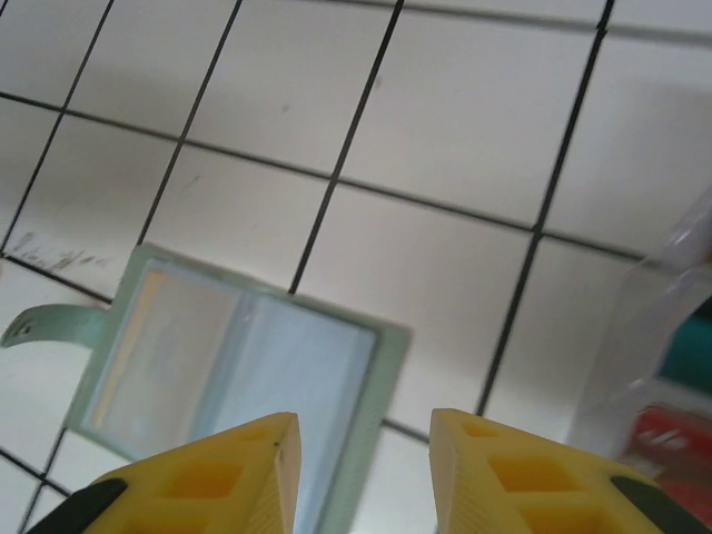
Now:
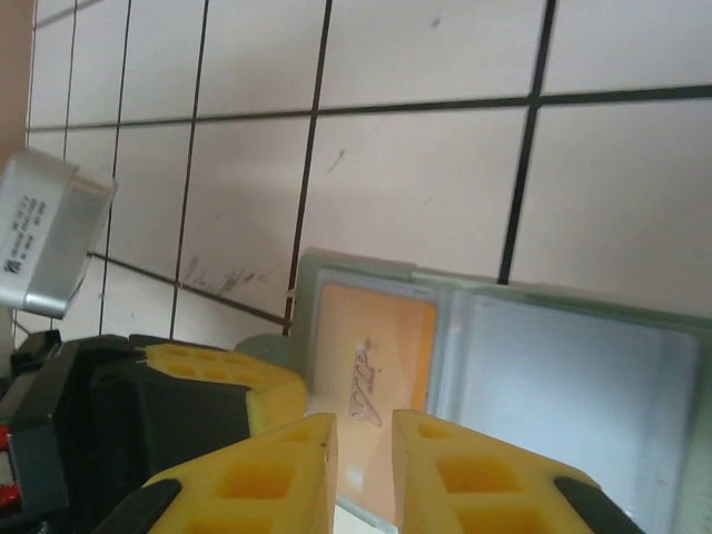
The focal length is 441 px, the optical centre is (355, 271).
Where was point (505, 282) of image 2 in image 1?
[293, 292]
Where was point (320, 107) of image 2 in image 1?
[187, 139]
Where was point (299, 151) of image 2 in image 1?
[161, 167]
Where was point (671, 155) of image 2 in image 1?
[397, 231]
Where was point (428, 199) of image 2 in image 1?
[254, 227]
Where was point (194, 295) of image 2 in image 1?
[18, 267]
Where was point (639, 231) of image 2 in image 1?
[374, 273]
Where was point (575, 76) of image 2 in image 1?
[359, 171]
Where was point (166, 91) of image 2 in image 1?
[38, 76]
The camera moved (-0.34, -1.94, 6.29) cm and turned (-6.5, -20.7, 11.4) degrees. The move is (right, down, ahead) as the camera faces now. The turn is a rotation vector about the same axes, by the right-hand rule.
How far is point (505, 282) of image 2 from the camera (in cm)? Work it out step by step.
In image 1: (293, 292)
Lens distortion: small
Corrected for the turn = (293, 292) rotated by (6.5, 20.7, -11.4) degrees = (454, 237)
Shift in x = 454 - 505 = -51 px
Pixels from centre = 454 - 355 = 99 px
Depth = (focal length · move right - pixels from centre · move ahead) / shift = (441 · (-0.34) - 99 · 6.29) / (-51) = (-149.94 - 622.71) / (-51) = -772.65 / (-51) = 15.2 cm
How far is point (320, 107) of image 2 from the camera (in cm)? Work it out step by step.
In image 1: (187, 139)
Lens distortion: small
Corrected for the turn = (187, 139) rotated by (6.5, 20.7, -11.4) degrees = (324, 114)
Shift in y = 114 - 107 = 7 px, too small to triangulate
Depth by eye ≈ 20.0 cm
